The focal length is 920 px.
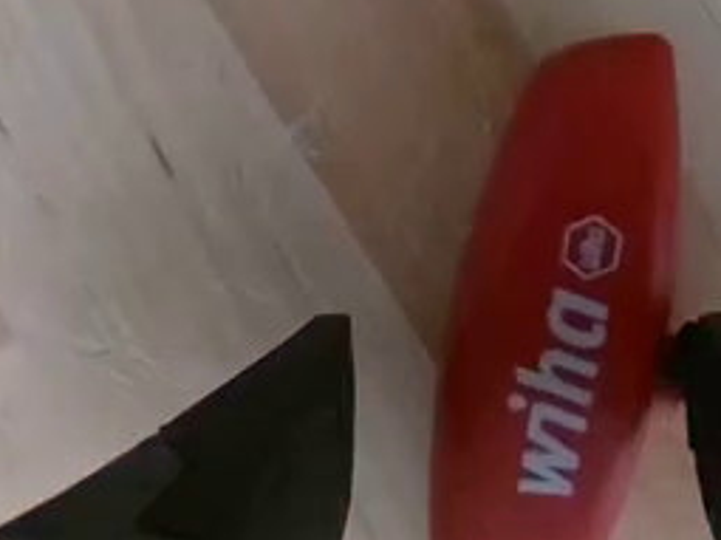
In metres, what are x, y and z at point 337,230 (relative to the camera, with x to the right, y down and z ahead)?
(-0.002, -0.004, 0.087)

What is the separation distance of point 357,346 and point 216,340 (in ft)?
0.046

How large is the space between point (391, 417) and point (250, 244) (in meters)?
0.022

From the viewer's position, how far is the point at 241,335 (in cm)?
9.2

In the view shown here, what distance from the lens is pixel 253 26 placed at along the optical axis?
0.272 ft

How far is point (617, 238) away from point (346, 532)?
41 millimetres

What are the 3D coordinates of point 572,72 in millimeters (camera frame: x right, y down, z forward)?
(19, -18, 80)

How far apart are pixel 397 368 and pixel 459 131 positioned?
0.080 ft

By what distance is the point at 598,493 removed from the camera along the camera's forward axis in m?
0.085

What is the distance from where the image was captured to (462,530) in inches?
3.42

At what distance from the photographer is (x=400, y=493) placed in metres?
0.095

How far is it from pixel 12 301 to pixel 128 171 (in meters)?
0.018

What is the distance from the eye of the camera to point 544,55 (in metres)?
0.082

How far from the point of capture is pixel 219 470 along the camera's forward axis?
0.069 metres

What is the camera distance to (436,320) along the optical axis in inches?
3.54

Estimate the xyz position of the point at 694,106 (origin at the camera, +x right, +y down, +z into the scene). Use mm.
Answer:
(31, -15, 81)

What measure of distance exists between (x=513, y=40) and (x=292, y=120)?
2.2 cm

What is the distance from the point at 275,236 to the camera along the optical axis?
0.289 ft
